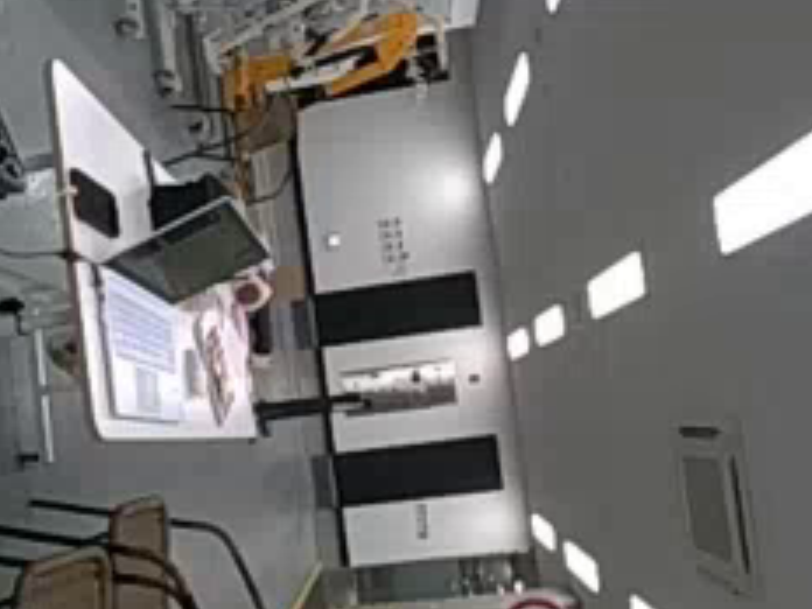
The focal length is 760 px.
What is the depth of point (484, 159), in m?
8.020
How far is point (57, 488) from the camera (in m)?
2.528
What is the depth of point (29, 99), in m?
2.658
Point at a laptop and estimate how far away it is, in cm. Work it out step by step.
Pixel: (204, 246)
Edges: (138, 281), (251, 225)
Size in pixels = sqrt((251 - 138)^2 + (281 - 225)^2) = 126 px
Actual size ≈ 21.9 cm
Distance = focal length * actual size / size in pixels = 760 * 21.9 / 126 = 132.1 cm
